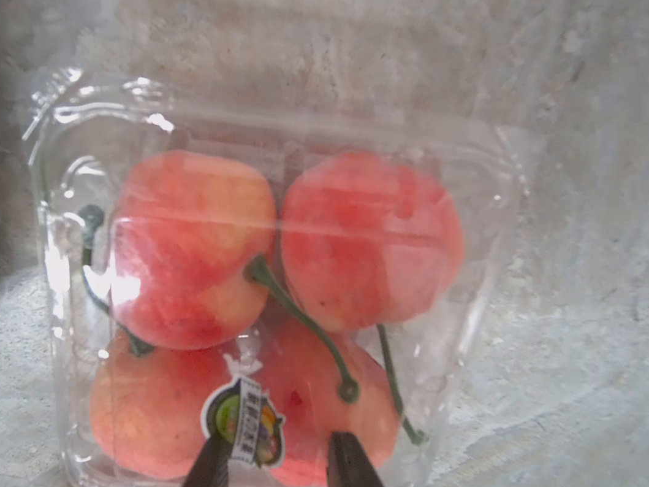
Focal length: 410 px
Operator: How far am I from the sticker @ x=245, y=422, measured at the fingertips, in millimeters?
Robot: 10 millimeters.
